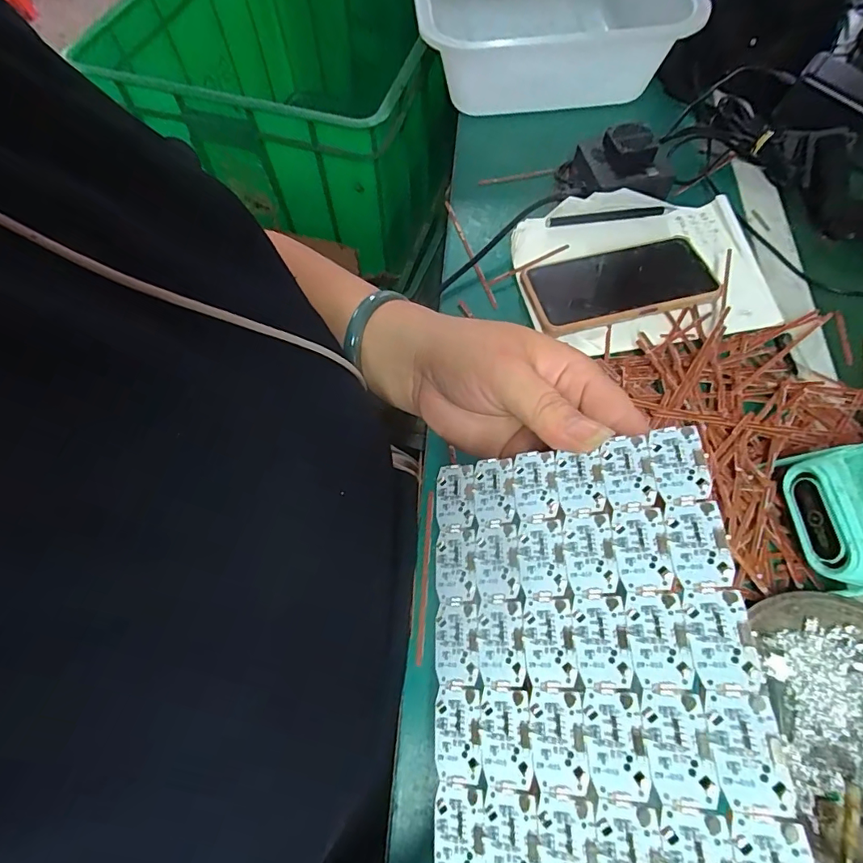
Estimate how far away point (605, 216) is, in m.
0.468
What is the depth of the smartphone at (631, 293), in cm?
42.7
